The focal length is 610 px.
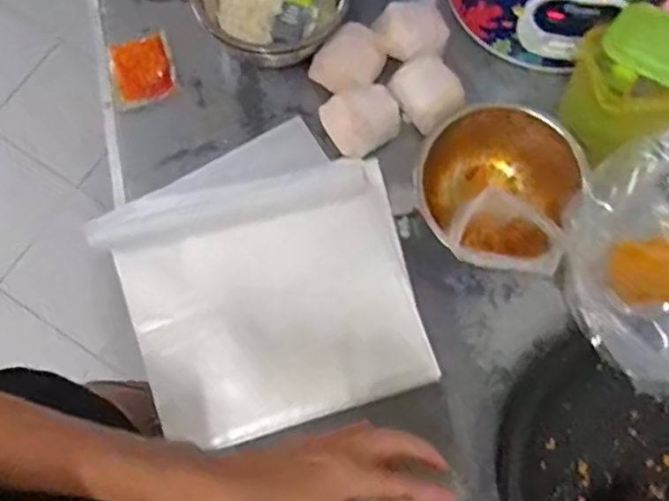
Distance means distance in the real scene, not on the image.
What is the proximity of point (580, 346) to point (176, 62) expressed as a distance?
54.0cm

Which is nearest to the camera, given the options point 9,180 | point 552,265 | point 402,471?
point 402,471

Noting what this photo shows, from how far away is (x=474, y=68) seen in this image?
2.526ft

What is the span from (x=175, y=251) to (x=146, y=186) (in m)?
0.091

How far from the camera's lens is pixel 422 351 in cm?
60.9

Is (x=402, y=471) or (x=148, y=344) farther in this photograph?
(x=148, y=344)

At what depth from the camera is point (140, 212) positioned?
25.80 inches

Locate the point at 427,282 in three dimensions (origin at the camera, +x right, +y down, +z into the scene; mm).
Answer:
(102, 35, 674)

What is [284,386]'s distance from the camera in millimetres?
609

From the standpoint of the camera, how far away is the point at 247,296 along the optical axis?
0.631 meters

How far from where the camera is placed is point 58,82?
1587 millimetres

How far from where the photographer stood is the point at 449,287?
0.669 m

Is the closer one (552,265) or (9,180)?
(552,265)

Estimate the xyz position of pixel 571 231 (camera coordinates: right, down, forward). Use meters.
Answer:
(0.231, -0.018, 0.598)

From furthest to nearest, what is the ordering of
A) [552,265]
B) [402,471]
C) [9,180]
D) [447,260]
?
[9,180], [447,260], [552,265], [402,471]

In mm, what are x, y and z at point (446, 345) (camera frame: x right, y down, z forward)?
(118, 100, 649)

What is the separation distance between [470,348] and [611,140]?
0.814ft

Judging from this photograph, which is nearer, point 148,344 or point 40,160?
point 148,344

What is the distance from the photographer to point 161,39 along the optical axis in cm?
71.2

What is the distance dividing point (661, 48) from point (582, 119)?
0.298 ft

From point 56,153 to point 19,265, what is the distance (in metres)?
0.299

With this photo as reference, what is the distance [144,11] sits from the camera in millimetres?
738

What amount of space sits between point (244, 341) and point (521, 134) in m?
0.351
